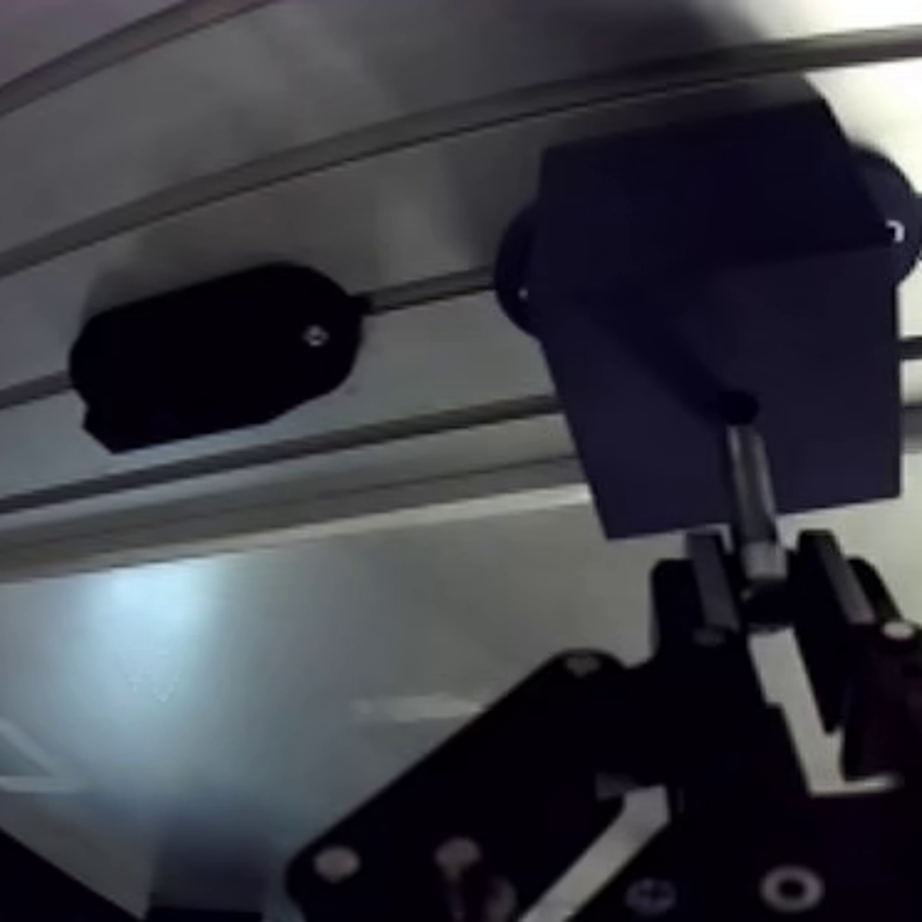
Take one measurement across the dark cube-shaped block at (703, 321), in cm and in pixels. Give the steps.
Actual size ≈ 7.4 cm
Opposite edges: (539, 346), (894, 292)
Size in pixels = √((894 - 539)² + (346 - 292)²) = 359 px
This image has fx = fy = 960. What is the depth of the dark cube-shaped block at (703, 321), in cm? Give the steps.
Distance = focal length · actual size / size in pixels = 960 · 7.4 / 359 = 19.8 cm
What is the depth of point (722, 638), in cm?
13.6
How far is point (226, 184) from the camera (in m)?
0.25
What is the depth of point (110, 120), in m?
0.23
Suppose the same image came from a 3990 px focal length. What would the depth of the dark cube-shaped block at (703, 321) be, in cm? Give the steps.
Distance = focal length · actual size / size in pixels = 3990 · 7.4 / 359 = 82.2 cm
